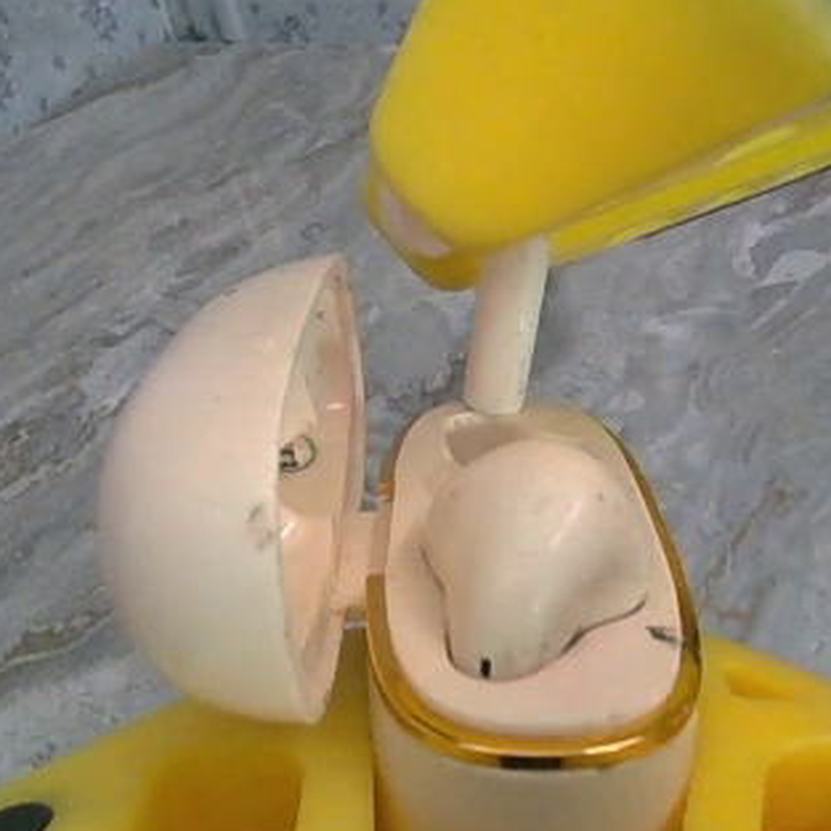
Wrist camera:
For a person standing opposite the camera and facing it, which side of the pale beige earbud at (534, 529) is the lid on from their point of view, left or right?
right
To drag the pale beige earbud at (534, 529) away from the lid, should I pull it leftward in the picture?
no
